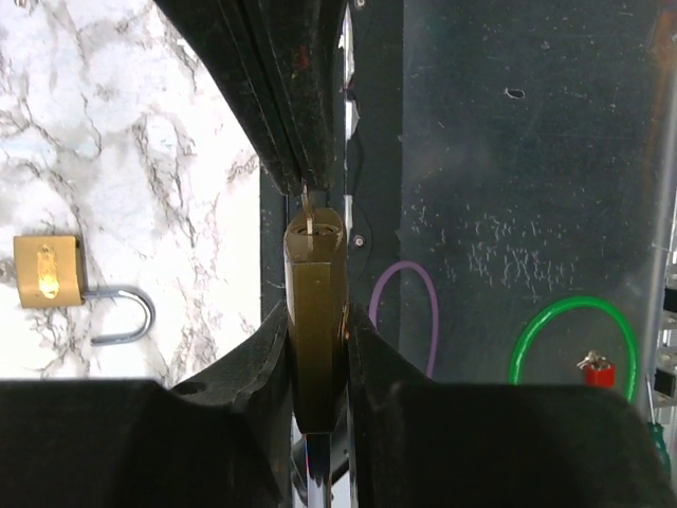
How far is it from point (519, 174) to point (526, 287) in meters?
0.137

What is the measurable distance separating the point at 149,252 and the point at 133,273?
2.6 cm

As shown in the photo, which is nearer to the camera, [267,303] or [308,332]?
[308,332]

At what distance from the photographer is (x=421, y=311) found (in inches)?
18.87

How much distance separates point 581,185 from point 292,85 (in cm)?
53.1

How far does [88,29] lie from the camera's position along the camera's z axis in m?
0.369

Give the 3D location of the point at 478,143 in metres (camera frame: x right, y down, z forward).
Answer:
(0.155, -0.131, 0.466)

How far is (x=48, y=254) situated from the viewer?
14.68 inches

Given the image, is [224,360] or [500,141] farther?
[500,141]

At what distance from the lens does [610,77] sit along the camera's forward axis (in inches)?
19.40

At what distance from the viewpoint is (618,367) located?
55.0cm

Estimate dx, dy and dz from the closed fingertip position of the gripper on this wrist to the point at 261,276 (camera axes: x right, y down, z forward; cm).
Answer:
(-7.7, 0.0, 28.9)

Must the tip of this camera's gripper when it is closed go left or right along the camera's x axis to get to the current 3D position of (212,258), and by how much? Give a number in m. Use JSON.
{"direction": "left", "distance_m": 0.125}

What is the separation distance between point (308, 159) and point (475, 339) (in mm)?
460

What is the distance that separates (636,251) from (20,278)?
69.9cm

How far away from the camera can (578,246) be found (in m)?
0.516

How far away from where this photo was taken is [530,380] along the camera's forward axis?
523 mm

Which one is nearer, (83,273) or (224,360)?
(224,360)

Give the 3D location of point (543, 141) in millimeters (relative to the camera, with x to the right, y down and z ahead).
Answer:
(238, -139, 485)

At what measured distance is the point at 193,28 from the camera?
0.064m

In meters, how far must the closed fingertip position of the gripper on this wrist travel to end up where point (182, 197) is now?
0.308

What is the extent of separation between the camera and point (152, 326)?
1.369 feet

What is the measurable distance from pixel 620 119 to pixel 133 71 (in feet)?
1.805

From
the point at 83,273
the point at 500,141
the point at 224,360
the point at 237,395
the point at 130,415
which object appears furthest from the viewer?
the point at 500,141

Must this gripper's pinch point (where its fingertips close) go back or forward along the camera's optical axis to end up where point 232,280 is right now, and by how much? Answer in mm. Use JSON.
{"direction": "forward", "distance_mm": 279}

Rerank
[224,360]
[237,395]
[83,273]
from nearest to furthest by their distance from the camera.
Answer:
[237,395] < [224,360] < [83,273]

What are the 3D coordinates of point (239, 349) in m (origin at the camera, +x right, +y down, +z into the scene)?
(-0.024, 0.021, 0.097)
